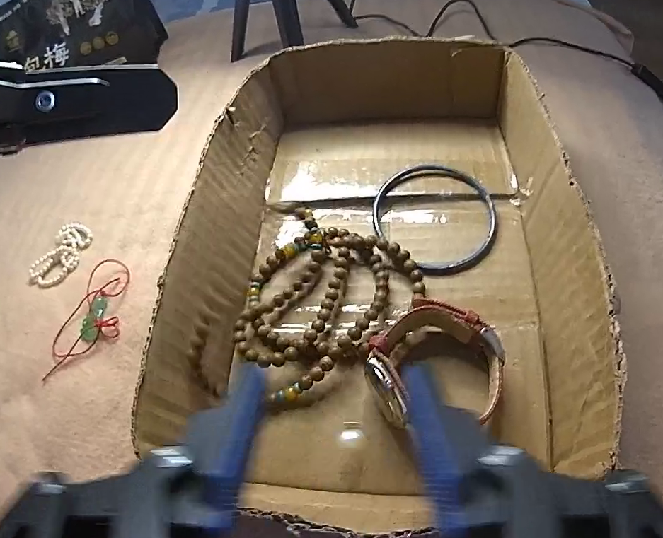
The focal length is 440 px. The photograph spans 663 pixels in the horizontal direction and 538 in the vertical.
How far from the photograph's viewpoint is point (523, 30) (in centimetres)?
36.1

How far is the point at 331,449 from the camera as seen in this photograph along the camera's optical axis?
0.182 m

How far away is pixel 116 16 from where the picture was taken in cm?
38.8

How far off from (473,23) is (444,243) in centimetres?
28.5

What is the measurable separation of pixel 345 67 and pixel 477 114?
3.81 inches

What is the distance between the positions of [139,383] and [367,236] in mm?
136

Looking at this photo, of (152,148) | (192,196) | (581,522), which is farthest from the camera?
(152,148)

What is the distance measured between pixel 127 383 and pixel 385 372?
0.488 feet

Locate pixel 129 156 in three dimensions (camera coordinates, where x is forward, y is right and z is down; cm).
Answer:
(33.9, -17.5, -9.7)

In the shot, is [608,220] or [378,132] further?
[378,132]

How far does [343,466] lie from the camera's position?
17.7 cm

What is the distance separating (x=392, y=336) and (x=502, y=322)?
0.199 ft

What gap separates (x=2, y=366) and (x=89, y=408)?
0.327ft

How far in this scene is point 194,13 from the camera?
21.30 inches

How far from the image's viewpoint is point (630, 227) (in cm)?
22.2

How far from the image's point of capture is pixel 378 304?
0.693 feet

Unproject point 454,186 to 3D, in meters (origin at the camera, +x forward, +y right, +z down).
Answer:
(0.247, 0.073, -0.048)

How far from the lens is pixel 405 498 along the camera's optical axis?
164mm

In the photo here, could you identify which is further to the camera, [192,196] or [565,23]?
[565,23]

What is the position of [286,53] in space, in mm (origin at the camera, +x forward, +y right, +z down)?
(260, -30, -141)

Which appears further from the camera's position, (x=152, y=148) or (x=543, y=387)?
(x=152, y=148)

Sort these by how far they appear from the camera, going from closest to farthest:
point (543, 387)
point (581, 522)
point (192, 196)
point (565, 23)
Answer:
point (581, 522)
point (543, 387)
point (192, 196)
point (565, 23)

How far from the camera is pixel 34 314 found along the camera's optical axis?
26.2 centimetres
